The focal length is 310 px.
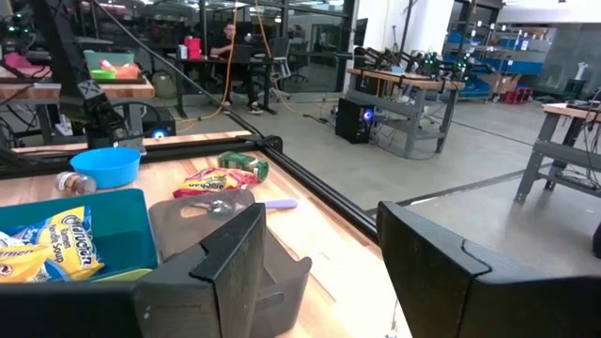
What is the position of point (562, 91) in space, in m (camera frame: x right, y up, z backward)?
(4.617, 1.357, -5.295)

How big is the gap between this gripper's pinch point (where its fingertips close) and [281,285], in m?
0.21

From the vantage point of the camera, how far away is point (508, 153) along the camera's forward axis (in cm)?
371.1

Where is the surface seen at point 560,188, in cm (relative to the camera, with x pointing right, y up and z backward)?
(247.9, -18.1, -287.4)

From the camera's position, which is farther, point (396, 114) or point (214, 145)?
point (396, 114)

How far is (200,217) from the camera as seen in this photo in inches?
16.64

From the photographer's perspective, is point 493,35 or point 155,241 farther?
point 493,35

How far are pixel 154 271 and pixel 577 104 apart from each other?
3.07m

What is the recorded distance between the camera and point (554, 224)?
7.451 ft

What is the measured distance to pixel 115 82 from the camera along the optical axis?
1605 millimetres

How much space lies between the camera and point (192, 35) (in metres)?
3.99

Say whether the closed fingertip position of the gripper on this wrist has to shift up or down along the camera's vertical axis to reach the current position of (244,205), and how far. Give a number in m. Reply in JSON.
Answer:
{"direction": "down", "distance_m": 0.033}

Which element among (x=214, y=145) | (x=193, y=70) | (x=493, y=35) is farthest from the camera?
(x=493, y=35)

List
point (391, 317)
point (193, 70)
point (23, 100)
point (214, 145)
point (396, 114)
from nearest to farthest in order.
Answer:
point (391, 317) → point (214, 145) → point (23, 100) → point (396, 114) → point (193, 70)

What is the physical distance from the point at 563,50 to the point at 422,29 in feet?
9.34

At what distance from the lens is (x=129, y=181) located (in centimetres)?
60.5

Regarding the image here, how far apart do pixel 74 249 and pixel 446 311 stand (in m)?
0.41

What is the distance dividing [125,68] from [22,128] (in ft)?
5.07

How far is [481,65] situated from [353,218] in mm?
5911

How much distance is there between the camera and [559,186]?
2.92 meters

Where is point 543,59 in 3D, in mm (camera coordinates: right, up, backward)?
(4329, 1940, -5365)

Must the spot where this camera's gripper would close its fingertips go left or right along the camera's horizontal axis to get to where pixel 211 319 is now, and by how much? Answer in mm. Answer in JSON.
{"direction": "left", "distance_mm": 27}

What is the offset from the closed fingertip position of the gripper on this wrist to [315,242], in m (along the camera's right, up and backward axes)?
(0.015, -0.097, -0.372)

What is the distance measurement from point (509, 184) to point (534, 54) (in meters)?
3.95

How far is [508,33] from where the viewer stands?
532.5 centimetres

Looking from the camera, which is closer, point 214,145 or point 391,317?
point 391,317

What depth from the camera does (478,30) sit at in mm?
5369
